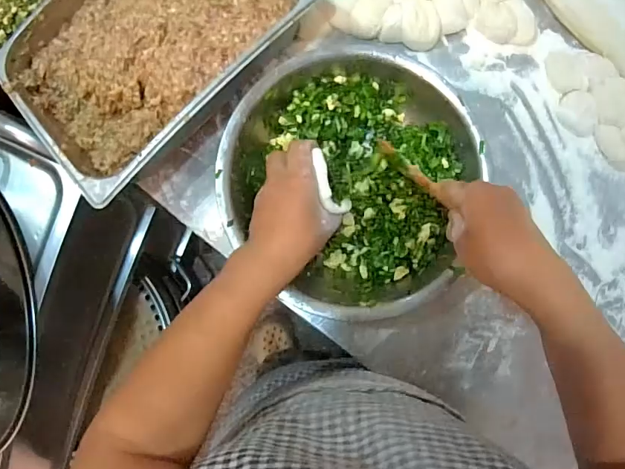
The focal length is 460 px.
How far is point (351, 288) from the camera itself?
456 mm

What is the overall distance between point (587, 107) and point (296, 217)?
1.300 ft

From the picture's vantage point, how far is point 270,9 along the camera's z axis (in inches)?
17.50

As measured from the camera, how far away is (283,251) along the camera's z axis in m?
0.375

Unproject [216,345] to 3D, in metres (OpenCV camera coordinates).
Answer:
(-0.069, 0.080, 0.321)

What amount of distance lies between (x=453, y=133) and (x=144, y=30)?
354 millimetres

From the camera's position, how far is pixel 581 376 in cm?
27.0

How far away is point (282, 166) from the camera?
420 millimetres

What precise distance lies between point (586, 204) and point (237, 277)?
1.402 feet

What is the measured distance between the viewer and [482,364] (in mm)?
485

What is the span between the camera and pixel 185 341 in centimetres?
31.7

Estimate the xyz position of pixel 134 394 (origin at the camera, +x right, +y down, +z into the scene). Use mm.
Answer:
(-123, 112, 288)

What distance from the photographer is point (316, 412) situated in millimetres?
354

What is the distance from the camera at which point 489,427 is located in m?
0.474

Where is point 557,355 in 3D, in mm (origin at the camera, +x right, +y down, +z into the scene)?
(179, 87, 290)
